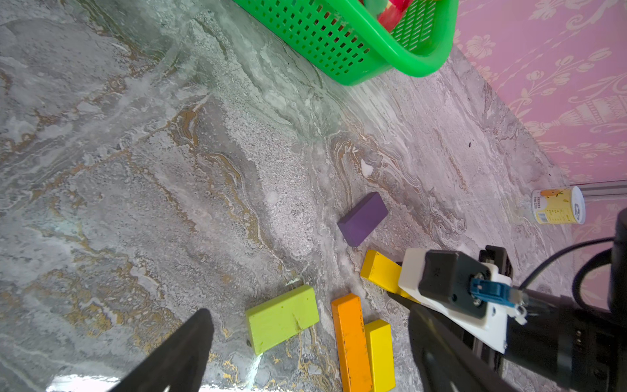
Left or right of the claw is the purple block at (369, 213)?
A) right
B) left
A
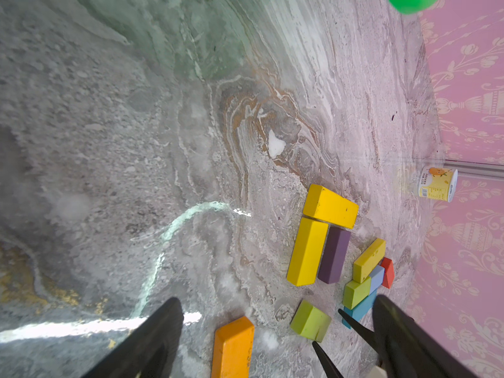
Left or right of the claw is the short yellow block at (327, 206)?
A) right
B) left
A
